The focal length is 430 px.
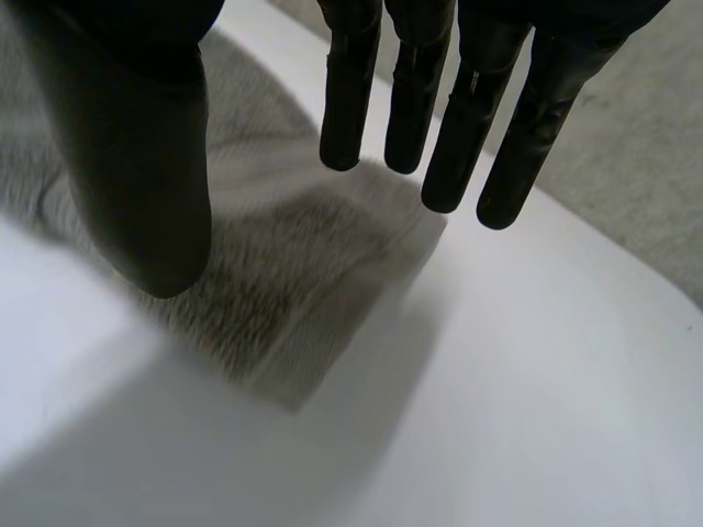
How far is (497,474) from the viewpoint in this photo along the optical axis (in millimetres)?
167

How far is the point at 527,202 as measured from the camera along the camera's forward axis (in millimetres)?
442

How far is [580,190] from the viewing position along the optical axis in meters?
0.50

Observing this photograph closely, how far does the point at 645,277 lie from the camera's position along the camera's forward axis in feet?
1.49

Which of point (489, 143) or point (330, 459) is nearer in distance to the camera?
point (330, 459)

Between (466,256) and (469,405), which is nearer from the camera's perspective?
(469,405)

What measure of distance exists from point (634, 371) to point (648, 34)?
13.75 inches

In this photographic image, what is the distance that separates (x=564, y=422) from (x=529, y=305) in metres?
0.08

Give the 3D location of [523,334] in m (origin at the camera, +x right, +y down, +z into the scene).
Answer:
(0.100, 0.042, 0.245)

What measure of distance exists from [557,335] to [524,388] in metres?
0.07

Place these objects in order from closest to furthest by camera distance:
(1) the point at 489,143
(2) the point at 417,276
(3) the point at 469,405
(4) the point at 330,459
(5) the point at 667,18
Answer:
(4) the point at 330,459 → (3) the point at 469,405 → (2) the point at 417,276 → (5) the point at 667,18 → (1) the point at 489,143

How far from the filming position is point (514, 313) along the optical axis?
259 mm

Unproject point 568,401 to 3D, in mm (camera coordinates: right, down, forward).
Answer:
(113, 72, 220)

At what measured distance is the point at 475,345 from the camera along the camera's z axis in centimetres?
21.9

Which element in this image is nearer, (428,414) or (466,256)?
(428,414)

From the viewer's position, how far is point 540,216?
0.42 meters

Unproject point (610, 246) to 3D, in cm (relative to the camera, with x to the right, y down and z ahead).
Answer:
(28.8, -1.5, 47.2)

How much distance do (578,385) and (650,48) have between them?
384mm

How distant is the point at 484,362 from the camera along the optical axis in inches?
8.36

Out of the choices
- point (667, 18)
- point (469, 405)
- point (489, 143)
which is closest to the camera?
point (469, 405)

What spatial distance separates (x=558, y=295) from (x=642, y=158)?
10.77 inches

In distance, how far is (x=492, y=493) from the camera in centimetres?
16.1

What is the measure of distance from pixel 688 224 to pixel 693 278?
65mm
